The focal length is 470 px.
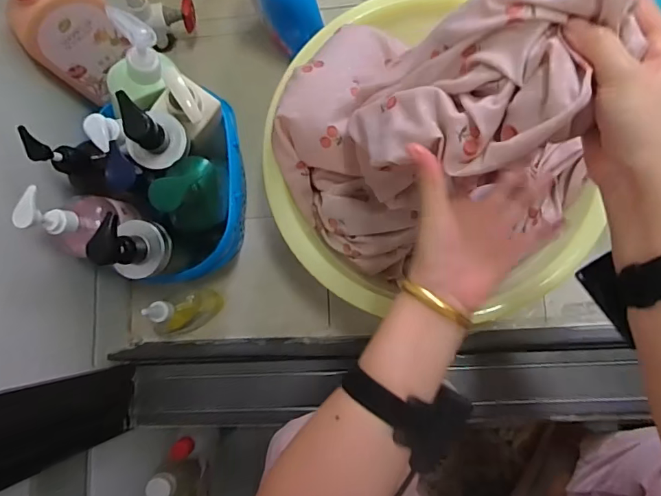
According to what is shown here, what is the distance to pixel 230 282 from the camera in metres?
0.712

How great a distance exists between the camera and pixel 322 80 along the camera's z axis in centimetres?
49.8

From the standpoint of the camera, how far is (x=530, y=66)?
1.041 ft

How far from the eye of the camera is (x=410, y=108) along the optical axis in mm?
373

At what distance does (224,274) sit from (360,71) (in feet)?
1.162

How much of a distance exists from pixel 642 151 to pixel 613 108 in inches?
1.25

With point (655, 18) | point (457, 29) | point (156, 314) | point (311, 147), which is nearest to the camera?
point (655, 18)

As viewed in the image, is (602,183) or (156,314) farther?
(156,314)

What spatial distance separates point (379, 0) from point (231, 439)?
71.2 cm

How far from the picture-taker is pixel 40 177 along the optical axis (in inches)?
21.43

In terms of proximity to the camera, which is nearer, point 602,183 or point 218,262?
point 602,183

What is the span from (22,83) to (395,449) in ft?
1.748

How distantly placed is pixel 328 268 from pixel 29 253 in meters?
0.341

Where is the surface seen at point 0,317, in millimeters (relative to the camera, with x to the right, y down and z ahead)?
(-354, 74, 521)

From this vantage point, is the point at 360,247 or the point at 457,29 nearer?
the point at 457,29

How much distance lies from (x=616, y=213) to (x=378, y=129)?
197mm

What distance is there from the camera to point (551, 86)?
11.95 inches

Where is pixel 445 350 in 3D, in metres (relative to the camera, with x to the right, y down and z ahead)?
(0.089, 0.079, 0.360)

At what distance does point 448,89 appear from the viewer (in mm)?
363

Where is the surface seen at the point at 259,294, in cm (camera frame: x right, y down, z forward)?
(-10.8, 7.0, 71.9)

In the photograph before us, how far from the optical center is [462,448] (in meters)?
0.813

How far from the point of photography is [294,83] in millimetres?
505

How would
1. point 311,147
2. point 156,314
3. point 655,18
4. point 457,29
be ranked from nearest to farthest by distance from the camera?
point 655,18
point 457,29
point 311,147
point 156,314
